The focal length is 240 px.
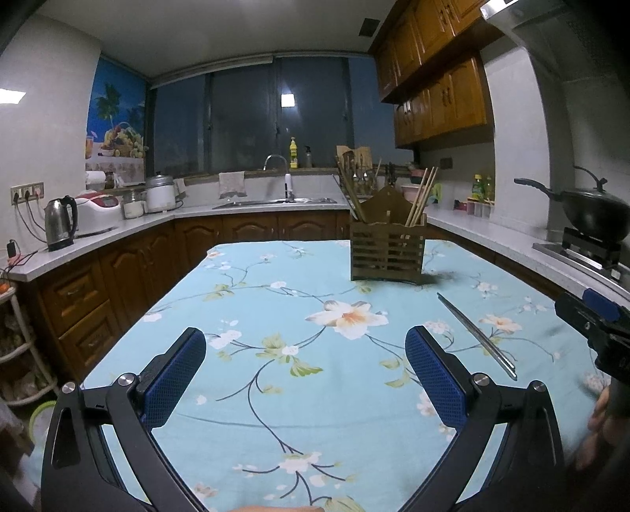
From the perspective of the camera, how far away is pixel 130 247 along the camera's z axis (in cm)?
100.5

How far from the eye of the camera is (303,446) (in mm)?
149

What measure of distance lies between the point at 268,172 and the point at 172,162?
3.361ft

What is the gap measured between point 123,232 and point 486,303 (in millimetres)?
1347

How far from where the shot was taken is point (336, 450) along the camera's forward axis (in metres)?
0.14

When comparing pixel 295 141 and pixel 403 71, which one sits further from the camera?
pixel 295 141

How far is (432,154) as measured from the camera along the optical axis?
1.72 metres

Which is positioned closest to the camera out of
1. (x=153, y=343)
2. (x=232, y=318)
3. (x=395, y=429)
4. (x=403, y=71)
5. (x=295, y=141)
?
(x=395, y=429)

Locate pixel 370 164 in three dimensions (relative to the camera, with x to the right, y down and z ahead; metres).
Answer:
(0.515, -0.730, 1.728)

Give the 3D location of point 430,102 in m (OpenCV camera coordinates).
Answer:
(0.806, -0.990, 1.156)

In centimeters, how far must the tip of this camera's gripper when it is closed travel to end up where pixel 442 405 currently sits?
8.5

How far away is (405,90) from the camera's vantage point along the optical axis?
135.8 cm

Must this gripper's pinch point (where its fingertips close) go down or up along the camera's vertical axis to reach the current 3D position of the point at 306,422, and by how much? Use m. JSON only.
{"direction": "down", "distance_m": 0.105}

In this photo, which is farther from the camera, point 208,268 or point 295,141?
point 295,141

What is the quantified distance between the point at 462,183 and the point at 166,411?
1821 mm

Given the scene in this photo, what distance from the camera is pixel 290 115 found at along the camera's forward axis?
6.238 feet

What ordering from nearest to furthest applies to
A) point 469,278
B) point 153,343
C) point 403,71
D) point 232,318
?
point 153,343 < point 232,318 < point 469,278 < point 403,71

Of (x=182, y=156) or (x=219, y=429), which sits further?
(x=182, y=156)

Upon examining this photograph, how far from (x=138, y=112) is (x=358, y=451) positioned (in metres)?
2.72

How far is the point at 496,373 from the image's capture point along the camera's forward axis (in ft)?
0.61

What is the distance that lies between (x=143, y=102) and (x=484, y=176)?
9.668 feet

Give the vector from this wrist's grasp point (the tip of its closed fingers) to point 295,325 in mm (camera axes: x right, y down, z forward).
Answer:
(-10, 57, 194)

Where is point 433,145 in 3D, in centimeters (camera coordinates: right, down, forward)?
(99.9, -86.8, 152.4)

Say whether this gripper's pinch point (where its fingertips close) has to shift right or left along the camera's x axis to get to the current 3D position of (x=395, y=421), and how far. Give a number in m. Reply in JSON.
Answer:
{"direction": "right", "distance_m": 0.080}

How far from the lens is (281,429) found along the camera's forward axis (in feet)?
0.55

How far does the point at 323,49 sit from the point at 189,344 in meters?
2.54

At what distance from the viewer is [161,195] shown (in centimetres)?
161.7
